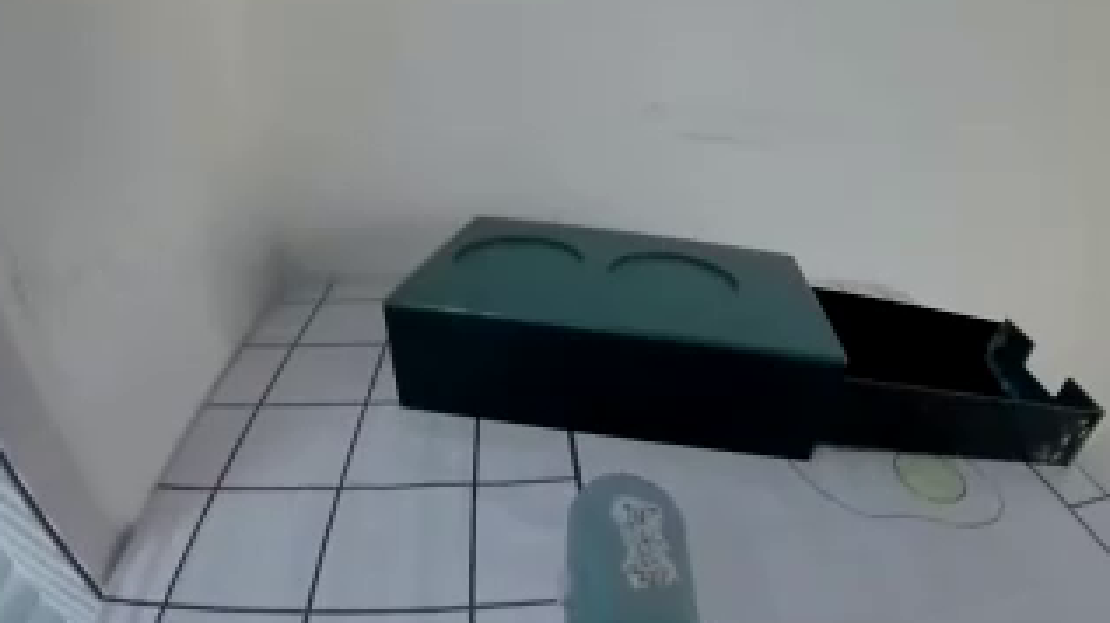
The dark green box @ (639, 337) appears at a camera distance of 25.4 cm.
